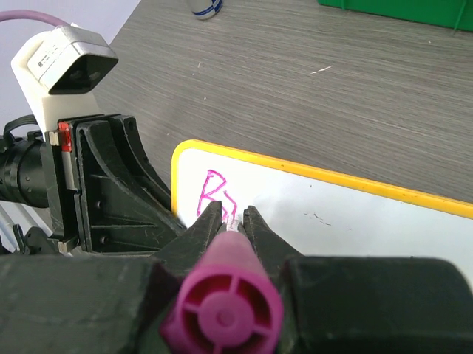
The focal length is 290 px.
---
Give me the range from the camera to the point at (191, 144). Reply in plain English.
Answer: The camera is 201 millimetres from the point at (191, 144).
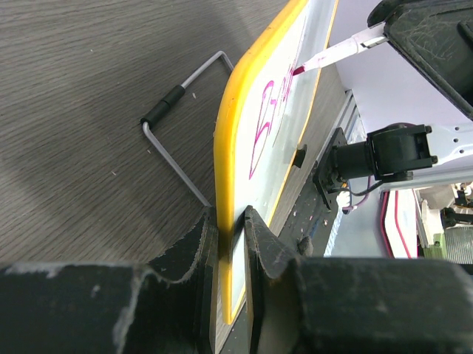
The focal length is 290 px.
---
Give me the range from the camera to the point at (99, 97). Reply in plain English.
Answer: Somewhere near 199 millimetres.
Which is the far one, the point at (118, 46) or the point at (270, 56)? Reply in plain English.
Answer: The point at (118, 46) is more distant.
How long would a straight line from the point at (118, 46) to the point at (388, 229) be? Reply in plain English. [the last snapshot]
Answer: I'd say 743 millimetres.
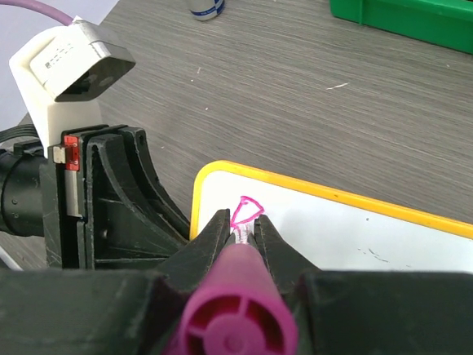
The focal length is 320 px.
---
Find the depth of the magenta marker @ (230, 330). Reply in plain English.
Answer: Maybe 47 millimetres.
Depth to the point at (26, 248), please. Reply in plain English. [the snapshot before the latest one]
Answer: Maybe 152 millimetres.
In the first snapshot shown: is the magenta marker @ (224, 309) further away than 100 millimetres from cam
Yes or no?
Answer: No
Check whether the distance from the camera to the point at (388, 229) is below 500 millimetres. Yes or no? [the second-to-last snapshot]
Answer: No
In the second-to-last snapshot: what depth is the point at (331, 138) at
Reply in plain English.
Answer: Its depth is about 565 millimetres.
